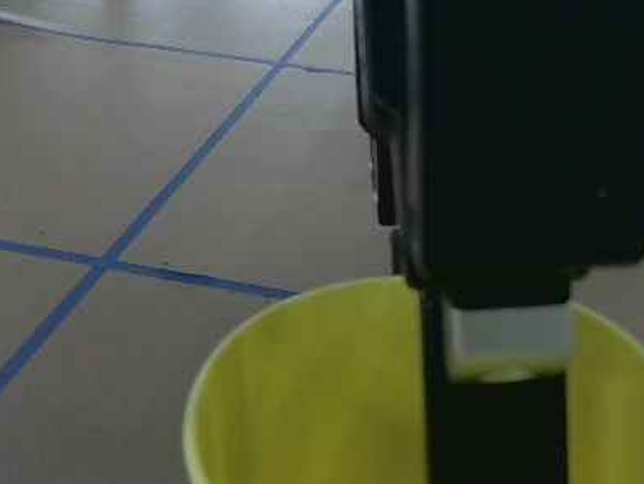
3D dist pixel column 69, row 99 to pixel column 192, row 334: 14 inches
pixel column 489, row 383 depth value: 4 inches
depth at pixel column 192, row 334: 18 inches
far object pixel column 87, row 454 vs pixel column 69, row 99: Pixel column 69, row 99
